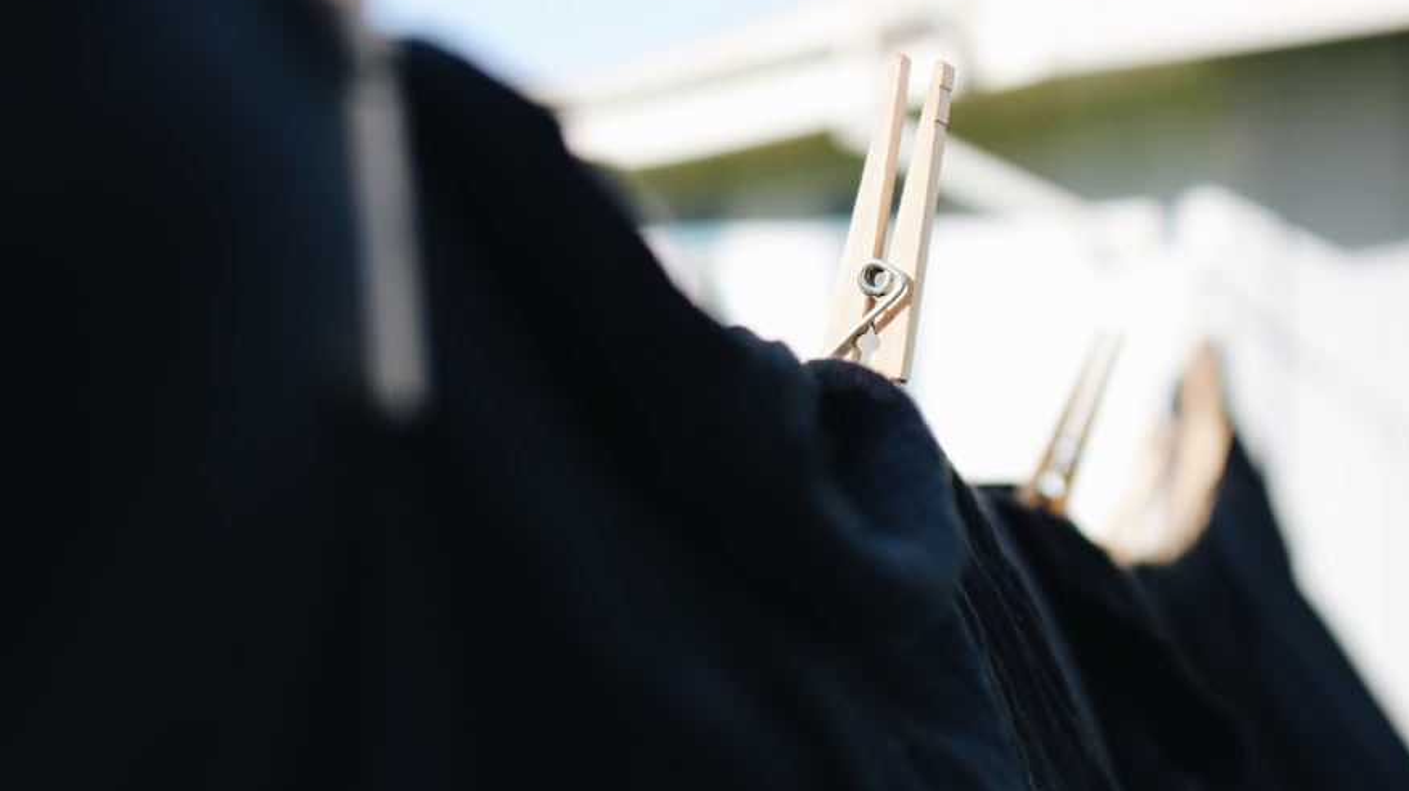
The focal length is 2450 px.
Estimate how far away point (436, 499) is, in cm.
26.5
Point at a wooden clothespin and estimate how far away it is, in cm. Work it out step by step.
Pixel: (903, 272)
Edges: (867, 365), (935, 63)
Span in the image = sqrt((935 - 867)^2 + (365 - 63)^2) = 310 px
Actual span: about 5.2 cm
Distance = focal length * actual span / span in the image = 2450 * 5.2 / 310 = 41.1 cm
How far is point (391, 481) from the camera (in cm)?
26.1
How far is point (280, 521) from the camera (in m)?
0.256
